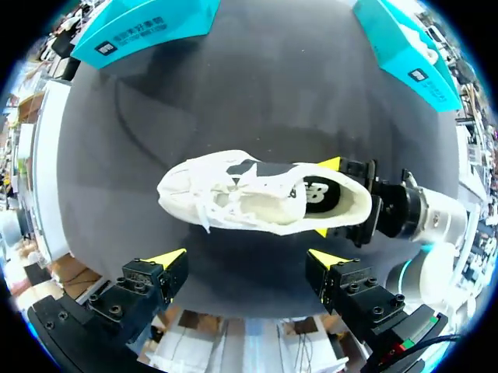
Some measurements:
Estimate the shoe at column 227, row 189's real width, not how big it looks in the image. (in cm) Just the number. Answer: 8.0
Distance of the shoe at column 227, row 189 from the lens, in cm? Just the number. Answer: 18.7
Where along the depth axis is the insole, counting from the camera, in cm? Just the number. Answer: 22.1
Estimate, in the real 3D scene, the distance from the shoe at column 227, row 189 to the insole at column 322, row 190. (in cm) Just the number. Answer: 13.5
